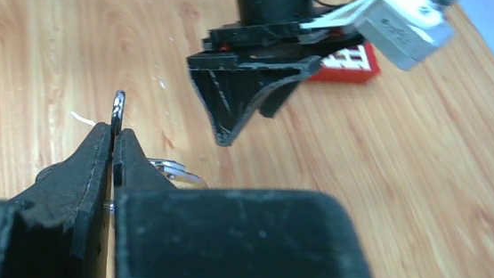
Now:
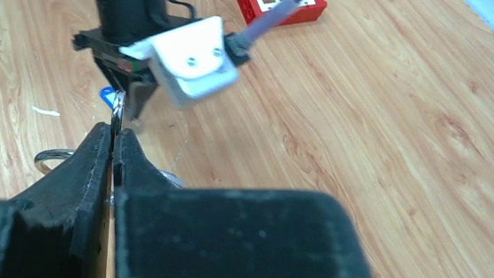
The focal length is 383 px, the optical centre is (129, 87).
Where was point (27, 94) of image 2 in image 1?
[68, 98]
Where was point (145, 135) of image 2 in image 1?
[178, 163]
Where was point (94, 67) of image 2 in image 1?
[139, 85]
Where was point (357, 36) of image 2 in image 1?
[403, 109]
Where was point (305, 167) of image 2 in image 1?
hidden
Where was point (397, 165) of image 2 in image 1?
[422, 250]
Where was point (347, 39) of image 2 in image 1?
[393, 110]
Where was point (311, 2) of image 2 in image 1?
[366, 66]
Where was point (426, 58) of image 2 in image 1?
[471, 146]
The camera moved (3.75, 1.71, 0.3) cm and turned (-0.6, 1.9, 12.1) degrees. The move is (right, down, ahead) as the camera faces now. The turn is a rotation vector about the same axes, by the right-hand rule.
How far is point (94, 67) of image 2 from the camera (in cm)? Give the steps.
In image 1: (139, 85)
Lens distortion: small
With the camera's turn undone = (139, 85) rotated by (0.6, -1.9, -12.1) degrees = (125, 80)
Parallax in x = 125 - 94 = 31 px
Pixels from centre = 125 - 129 = -4 px
Depth = (focal length * move right - pixels from centre * move ahead) / parallax = (383 * 3.75 - (-4) * 0.3) / 31 = (1436.25 - (-1.2)) / 31 = 1437.45 / 31 = 46.4 cm
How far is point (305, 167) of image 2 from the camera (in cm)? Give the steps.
In image 1: hidden, so can't triangulate
Depth ~ 42.0 cm
